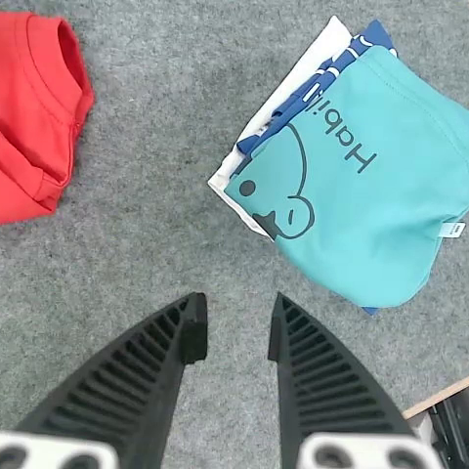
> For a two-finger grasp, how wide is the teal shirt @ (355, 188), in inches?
5.1in
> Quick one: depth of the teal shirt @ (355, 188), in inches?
11.7in
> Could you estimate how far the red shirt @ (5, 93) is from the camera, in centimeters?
25.8cm
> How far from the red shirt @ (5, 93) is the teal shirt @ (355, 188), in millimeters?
224mm
